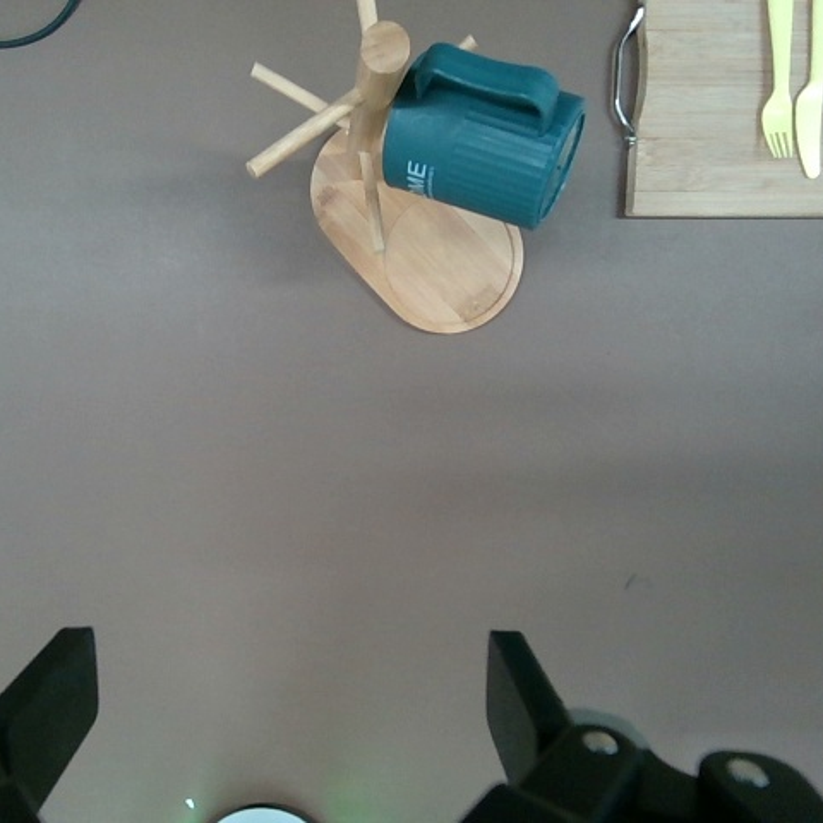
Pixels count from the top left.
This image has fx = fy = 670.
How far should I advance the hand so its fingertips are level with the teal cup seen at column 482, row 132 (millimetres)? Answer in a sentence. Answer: Projected onto the approach axis, the distance from the fingertips to the teal cup seen at column 482, row 132 comes to 205 millimetres.
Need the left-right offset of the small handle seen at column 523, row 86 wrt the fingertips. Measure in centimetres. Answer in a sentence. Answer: Laterally, the small handle seen at column 523, row 86 lies away from the gripper tips by 10.5 centimetres right.
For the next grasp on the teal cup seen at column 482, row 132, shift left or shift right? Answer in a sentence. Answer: For alignment with the teal cup seen at column 482, row 132, the direction of travel is right.
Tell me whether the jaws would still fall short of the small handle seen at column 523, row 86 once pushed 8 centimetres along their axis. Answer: yes
